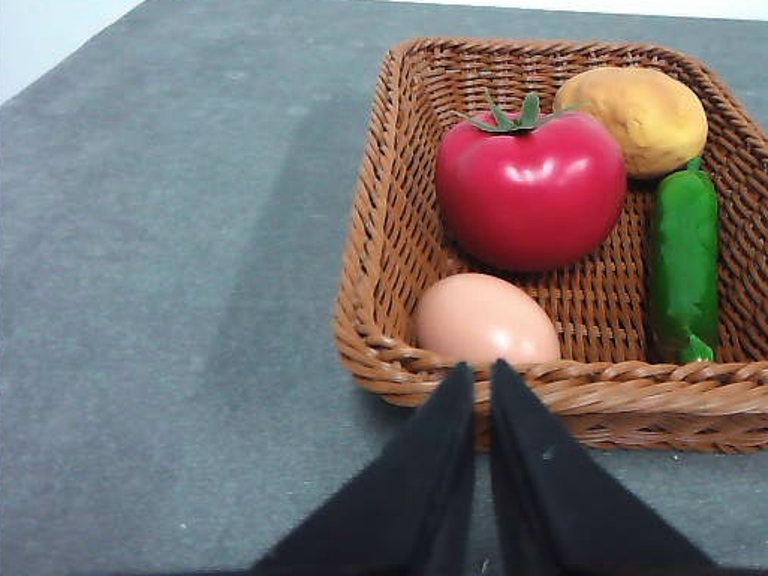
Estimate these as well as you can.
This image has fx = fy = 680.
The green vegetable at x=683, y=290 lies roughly 17.4 centimeters from the fingertips.
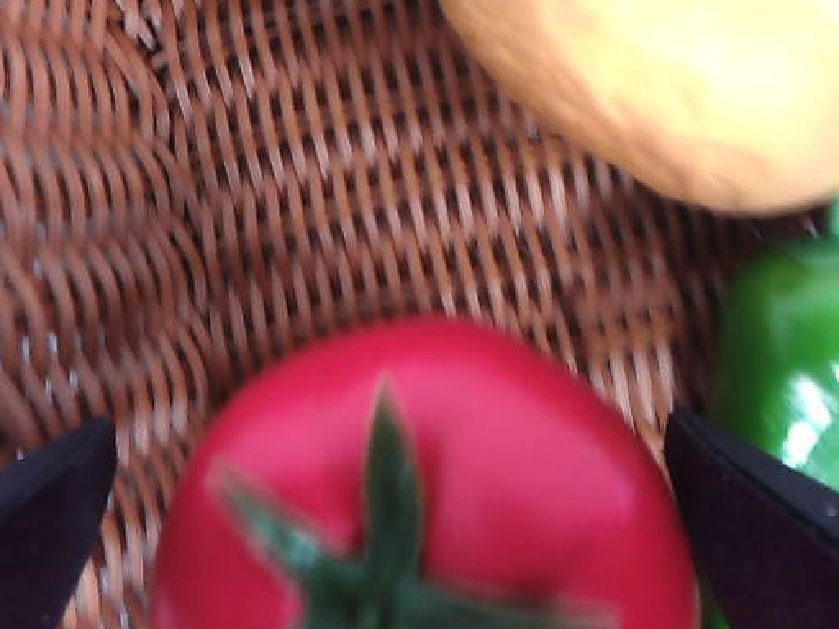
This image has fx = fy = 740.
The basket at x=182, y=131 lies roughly 9.1 centimeters from the fingertips.
